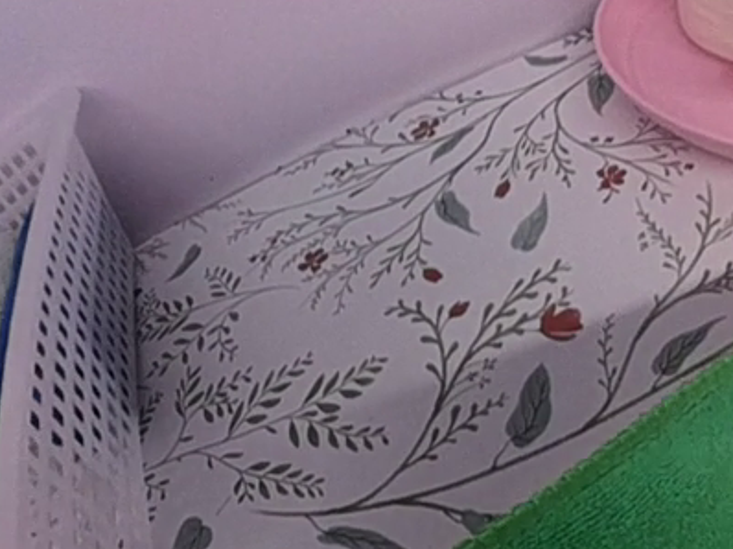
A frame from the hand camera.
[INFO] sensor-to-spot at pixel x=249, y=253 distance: 12.9 inches.
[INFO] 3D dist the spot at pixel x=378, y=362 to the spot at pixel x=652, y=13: 8.7 inches.
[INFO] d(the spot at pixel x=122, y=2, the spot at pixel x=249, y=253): 6.1 inches.
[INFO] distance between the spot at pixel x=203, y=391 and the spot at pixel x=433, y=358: 4.5 inches.
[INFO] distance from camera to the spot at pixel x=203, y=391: 11.2 inches.
